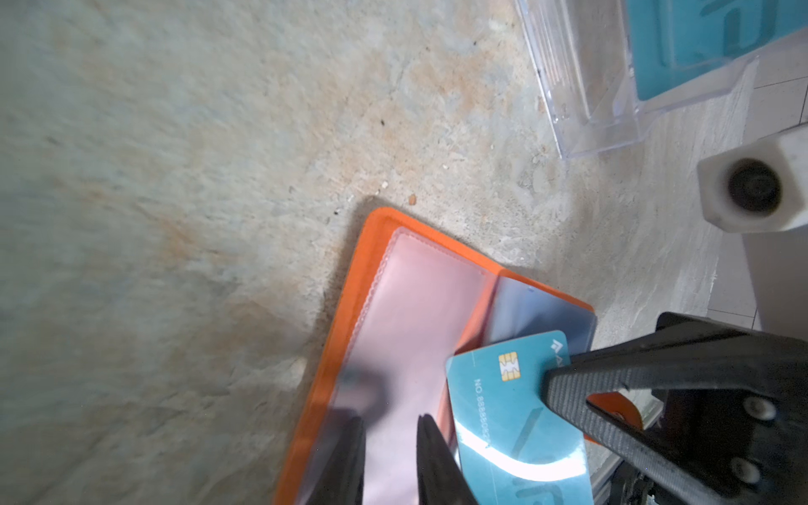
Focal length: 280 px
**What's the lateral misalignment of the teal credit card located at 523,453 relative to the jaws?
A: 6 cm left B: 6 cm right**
B

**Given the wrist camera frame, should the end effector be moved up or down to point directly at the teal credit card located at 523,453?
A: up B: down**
B

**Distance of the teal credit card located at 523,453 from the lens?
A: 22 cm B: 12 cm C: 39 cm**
B

